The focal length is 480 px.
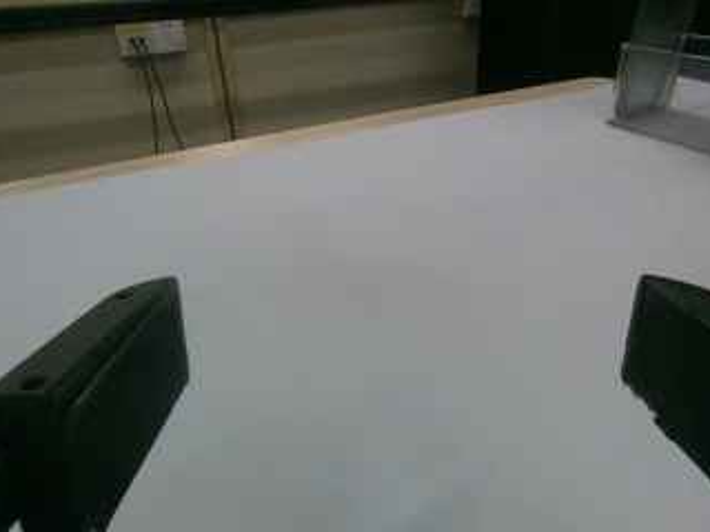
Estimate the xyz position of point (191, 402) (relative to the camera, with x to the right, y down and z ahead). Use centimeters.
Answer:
(-6.8, 5.7, 20.0)

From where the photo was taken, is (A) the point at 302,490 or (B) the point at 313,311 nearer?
(A) the point at 302,490

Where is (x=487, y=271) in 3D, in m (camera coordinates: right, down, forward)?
(0.075, 0.003, 0.272)

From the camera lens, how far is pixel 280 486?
0.168 m

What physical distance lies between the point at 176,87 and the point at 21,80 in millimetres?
375

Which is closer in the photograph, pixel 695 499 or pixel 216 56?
pixel 695 499

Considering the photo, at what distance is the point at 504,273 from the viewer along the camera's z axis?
0.269 m

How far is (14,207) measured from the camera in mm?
354

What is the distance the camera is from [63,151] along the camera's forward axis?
1.314 metres

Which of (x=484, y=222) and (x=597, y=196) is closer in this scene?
(x=484, y=222)

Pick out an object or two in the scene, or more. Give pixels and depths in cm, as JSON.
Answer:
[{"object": "wall socket", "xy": [151, 36], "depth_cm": 126.2}]

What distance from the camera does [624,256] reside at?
282 millimetres

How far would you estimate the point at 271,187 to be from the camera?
0.372 meters

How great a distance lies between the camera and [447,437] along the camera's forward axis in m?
0.182

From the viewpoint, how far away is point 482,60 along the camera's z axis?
1.415 meters

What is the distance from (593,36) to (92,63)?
1355mm

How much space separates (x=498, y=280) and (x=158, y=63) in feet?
4.455

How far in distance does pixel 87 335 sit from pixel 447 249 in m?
0.242
